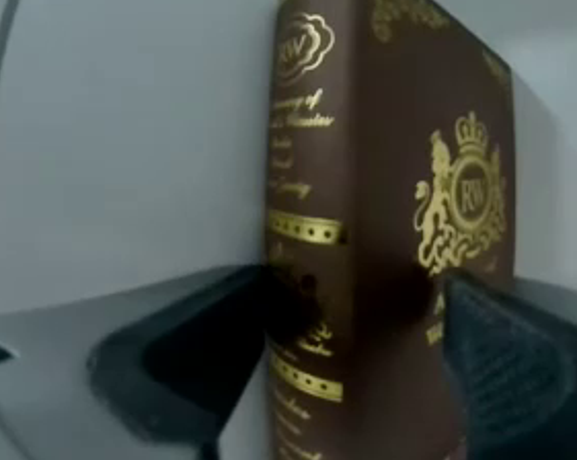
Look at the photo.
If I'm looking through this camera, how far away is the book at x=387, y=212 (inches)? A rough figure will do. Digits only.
3
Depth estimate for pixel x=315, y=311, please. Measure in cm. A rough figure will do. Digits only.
9
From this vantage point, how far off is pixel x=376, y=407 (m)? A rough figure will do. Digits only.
0.10
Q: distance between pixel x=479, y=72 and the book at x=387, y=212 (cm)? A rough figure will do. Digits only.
7
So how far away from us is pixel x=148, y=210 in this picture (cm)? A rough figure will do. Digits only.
9
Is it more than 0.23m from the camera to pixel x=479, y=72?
no
